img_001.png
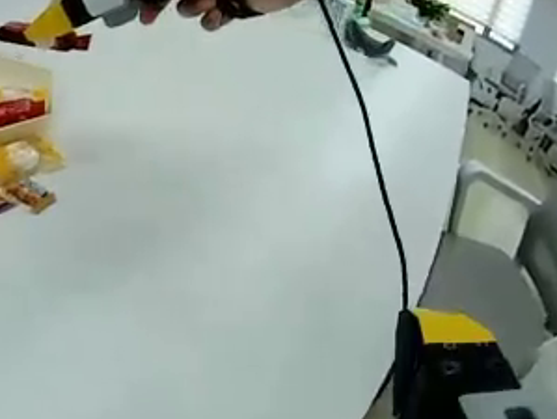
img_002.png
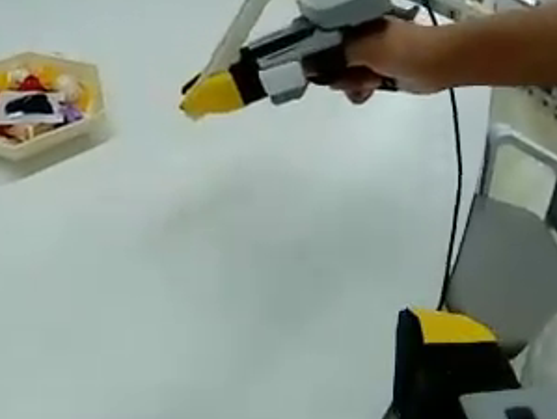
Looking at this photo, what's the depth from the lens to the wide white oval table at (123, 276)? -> The depth is 0.287 metres.
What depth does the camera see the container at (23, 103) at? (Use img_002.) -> About 0.344 metres from the camera.
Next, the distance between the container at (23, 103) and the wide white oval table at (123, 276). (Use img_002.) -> Just about 0.231 metres.
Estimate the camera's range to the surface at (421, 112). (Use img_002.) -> Roughly 0.665 metres from the viewpoint.
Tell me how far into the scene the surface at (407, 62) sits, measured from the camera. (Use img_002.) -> That's 0.287 metres.
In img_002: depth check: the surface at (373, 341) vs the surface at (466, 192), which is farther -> The surface at (466, 192), by depth.
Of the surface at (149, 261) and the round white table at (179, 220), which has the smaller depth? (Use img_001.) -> That would be the surface at (149, 261).
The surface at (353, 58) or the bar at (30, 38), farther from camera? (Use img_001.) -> The surface at (353, 58), by depth.
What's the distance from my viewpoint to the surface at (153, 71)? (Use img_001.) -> Maybe 0.558 metres.
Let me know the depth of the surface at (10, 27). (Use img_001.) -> The camera is 0.249 metres from the surface at (10, 27).
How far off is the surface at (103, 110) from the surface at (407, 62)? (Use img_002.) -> The distance is about 0.304 metres.
